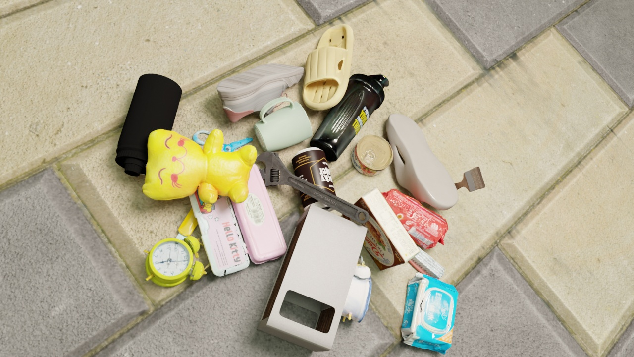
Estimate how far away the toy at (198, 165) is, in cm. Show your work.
Edge pixels: (145, 166), (252, 166)
Actual size across the line of sight ≈ 19.5 cm
Size in the image = 252 - 145 = 107 px
Focal length ≈ 450 px
Depth = focal length · actual size / size in the image = 450 · 19.5 / 107 = 82.0 cm
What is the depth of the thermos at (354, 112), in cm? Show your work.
Edge pixels: (381, 74), (326, 159)
Actual size across the line of sight ≈ 22.4 cm
Size in the image = √((381 - 326)² + (159 - 74)²) = 101 px
Depth = focal length · actual size / size in the image = 450 · 22.4 / 101 = 99.8 cm
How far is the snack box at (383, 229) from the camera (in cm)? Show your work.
Edge pixels: (361, 197), (405, 262)
Actual size across the line of sight ≈ 15.5 cm
Size in the image = √((405 - 361)² + (262 - 197)²) = 78 px
Depth = focal length · actual size / size in the image = 450 · 15.5 / 78 = 89.4 cm
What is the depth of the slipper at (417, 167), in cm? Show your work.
Edge pixels: (390, 114), (449, 208)
Actual size across the line of sight ≈ 24.9 cm
Size in the image = √((449 - 390)² + (208 - 114)²) = 111 px
Depth = focal length · actual size / size in the image = 450 · 24.9 / 111 = 100.9 cm
